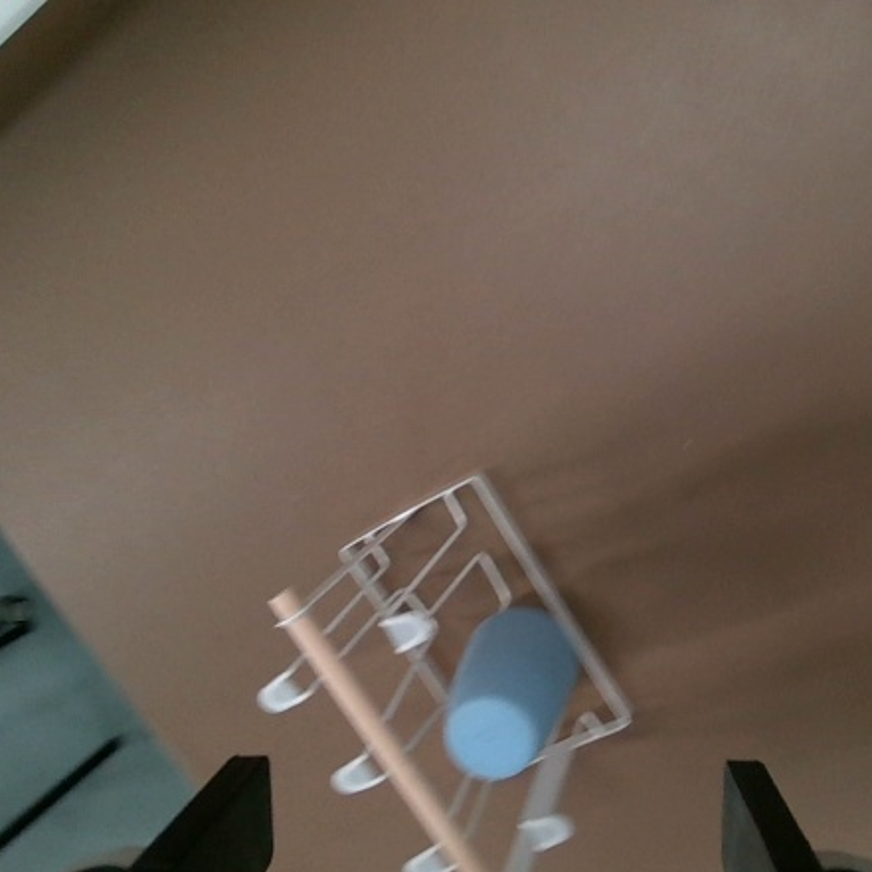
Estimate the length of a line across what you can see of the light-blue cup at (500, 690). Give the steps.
Actual span ≈ 7.1 cm
Edge pixels: (456, 670), (561, 717)
Span in the image = √((561 - 456)² + (717 - 670)²) = 115 px
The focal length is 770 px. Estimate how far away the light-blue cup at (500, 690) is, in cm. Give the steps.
Distance from the camera = focal length · actual span / span in the image = 770 · 7.1 / 115 = 47.5 cm
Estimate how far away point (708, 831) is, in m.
0.613
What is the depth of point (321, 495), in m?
0.589
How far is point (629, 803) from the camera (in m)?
0.621
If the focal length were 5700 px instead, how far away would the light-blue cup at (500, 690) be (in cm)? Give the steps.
Distance from the camera = focal length · actual span / span in the image = 5700 · 7.1 / 115 = 351.9 cm
